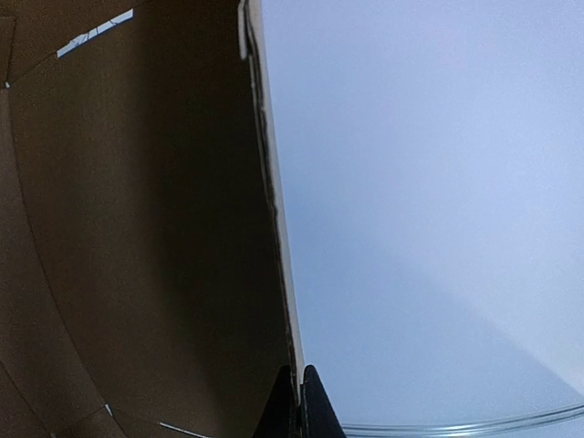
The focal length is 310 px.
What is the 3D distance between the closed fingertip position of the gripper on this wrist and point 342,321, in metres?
0.619

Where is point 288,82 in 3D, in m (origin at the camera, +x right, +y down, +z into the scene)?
(-0.010, -0.296, 0.642)

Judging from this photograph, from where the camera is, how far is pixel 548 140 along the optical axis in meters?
0.500

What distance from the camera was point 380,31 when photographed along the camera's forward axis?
57.3 centimetres

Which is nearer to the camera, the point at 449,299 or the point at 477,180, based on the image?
the point at 477,180

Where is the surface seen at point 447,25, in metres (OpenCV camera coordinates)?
(0.335, -0.418, 0.530)

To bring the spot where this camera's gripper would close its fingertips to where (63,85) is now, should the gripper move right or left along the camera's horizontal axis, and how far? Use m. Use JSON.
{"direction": "left", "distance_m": 0.113}

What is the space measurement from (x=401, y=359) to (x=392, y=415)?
0.185m

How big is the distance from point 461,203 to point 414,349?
0.345 m

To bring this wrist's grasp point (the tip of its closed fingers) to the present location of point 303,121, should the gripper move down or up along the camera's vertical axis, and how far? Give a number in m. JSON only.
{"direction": "up", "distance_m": 0.257}

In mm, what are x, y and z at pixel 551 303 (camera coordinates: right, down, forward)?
(600, 200, 531)

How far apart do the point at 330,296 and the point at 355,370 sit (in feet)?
0.669

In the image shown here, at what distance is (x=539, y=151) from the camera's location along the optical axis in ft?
1.674

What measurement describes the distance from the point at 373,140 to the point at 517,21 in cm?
46.8

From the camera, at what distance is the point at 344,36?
0.595 meters

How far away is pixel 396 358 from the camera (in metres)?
0.648

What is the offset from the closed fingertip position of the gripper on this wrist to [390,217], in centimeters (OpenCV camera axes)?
(19.7, -5.2, 52.6)

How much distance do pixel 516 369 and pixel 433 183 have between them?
20.25 inches

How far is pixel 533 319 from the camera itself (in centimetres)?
54.7

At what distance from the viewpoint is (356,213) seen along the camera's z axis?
25.10 inches

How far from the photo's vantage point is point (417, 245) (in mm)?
610

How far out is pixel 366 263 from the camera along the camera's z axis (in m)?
0.644

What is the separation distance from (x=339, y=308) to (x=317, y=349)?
12.5 centimetres

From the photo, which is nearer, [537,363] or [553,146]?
[553,146]

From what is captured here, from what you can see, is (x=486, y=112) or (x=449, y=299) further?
(x=449, y=299)
